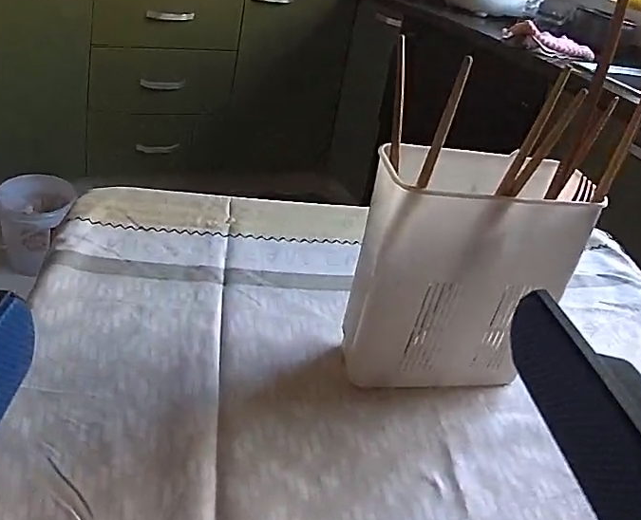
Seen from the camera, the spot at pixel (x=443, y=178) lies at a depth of 374 millimetres.
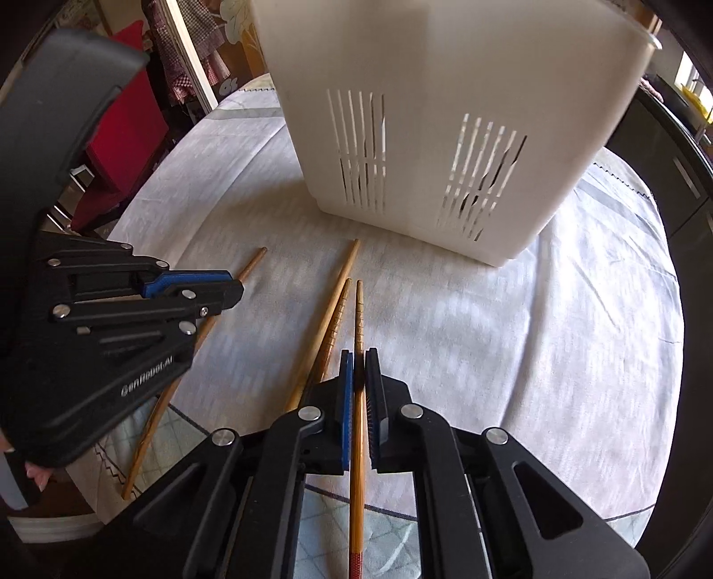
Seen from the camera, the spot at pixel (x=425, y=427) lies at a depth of 67 millimetres.
